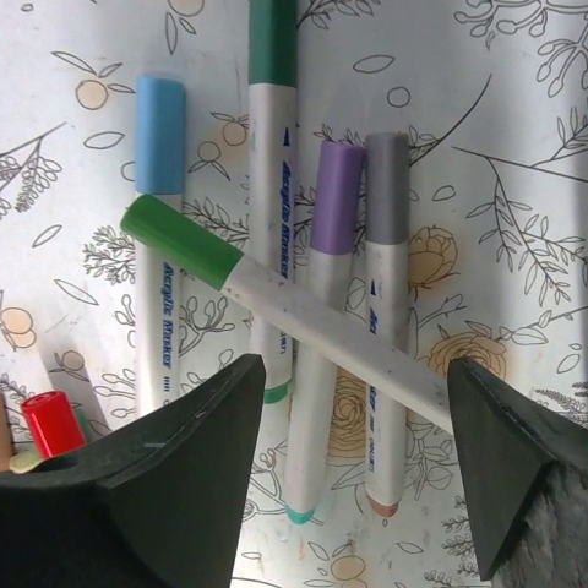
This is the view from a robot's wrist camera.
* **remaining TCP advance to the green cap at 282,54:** 5.5 centimetres.
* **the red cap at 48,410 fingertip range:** 8.8 centimetres.
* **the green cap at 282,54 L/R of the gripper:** Left.
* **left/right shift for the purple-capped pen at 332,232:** Left: 0.6 centimetres.
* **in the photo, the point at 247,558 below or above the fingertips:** Below.
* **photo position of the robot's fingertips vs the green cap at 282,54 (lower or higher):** Lower.
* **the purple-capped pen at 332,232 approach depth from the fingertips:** 2.9 centimetres.
